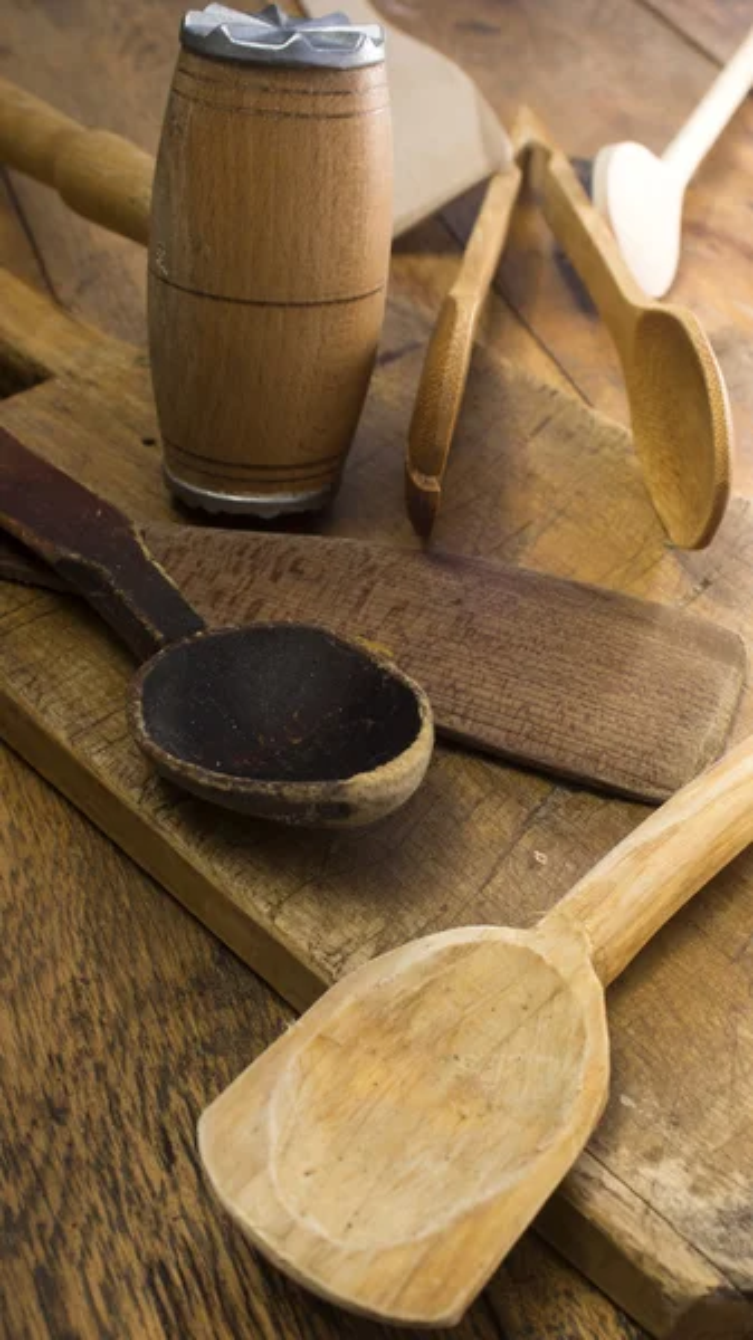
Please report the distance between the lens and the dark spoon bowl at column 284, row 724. Estimated at 17.8 inches.
